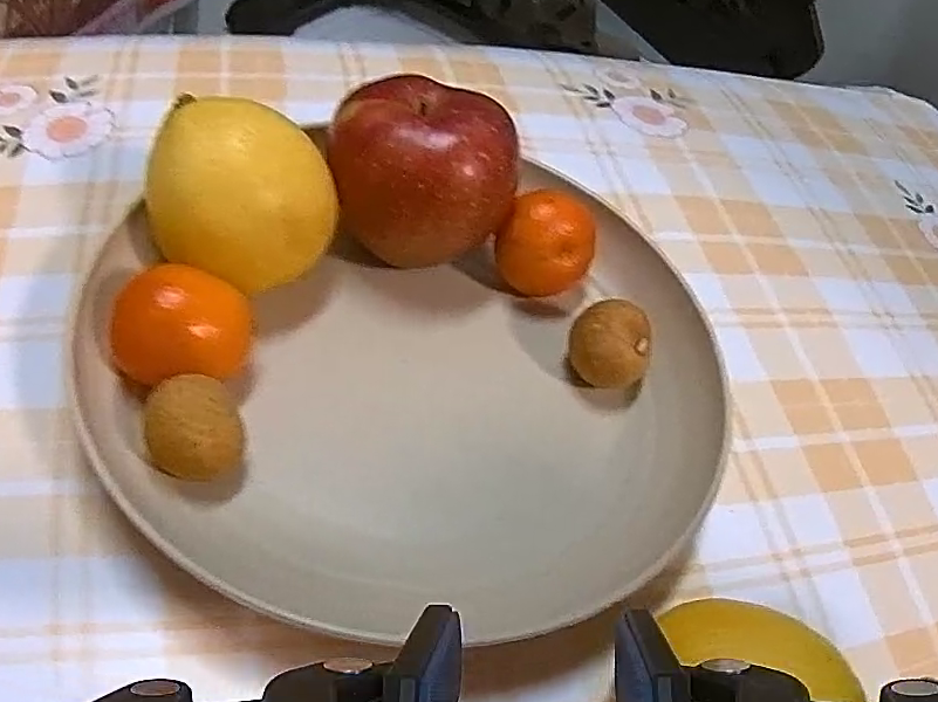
Q1. If I nudge the lemon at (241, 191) closer to the apple, which way does it travel in the photo, left or right?
[A] left
[B] right
A1. B

Q2. Rotate this picture by 180°. Which side is the lemon on relative to the apple, right or left?
[A] right
[B] left
A2. A

